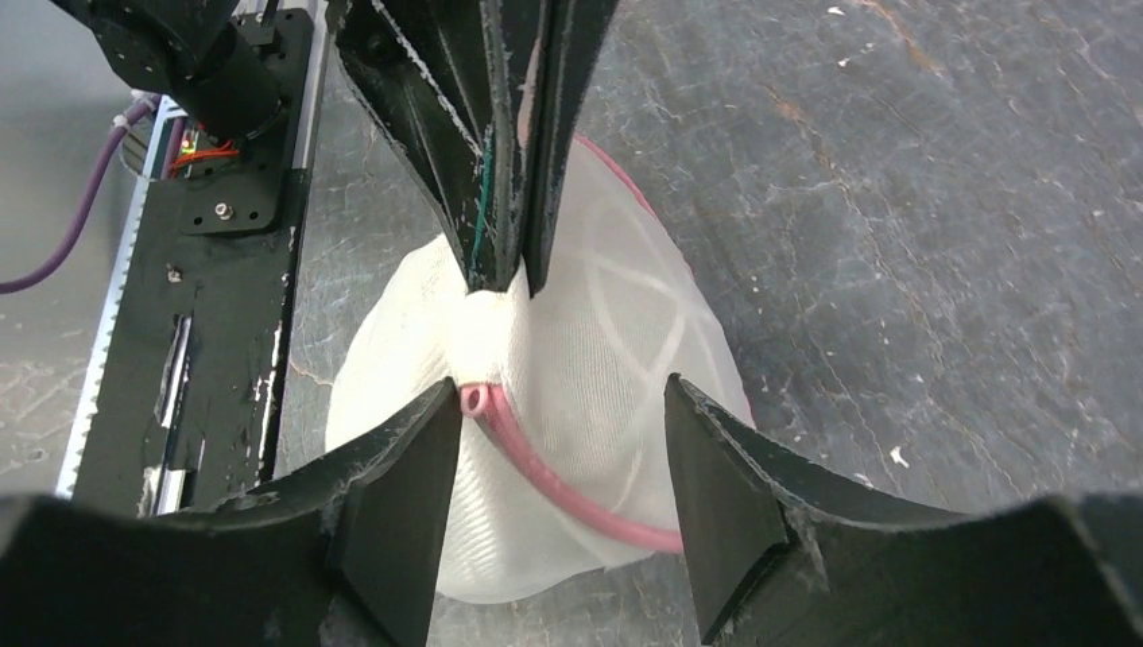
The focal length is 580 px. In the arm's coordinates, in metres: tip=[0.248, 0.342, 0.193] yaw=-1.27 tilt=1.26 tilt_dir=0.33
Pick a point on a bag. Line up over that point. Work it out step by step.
Bag: pixel (561, 357)
Going straight down, the gripper lands at: (563, 393)
Offset right in the image ≈ 0.000 m
Offset up in the image ≈ 0.010 m
Image right, in the arm's axes = (cos(yaw), sin(yaw)) = (cos(-1.27), sin(-1.27)) = (0.296, -0.955)
Image up, in the arm's axes = (-sin(yaw), cos(yaw)) = (0.955, 0.296)
Move = offset right · image right + offset up · image up = 0.000 · (0.296, -0.955) + 0.010 · (0.955, 0.296) = (0.010, 0.003) m
Goal = tip + move = (0.248, 0.342) + (0.010, 0.003) = (0.258, 0.345) m
Length of the move = √(0.010² + 0.003²) = 0.010 m
Lined up to begin with (within 0.02 m)? 0.010 < 0.02, so yes
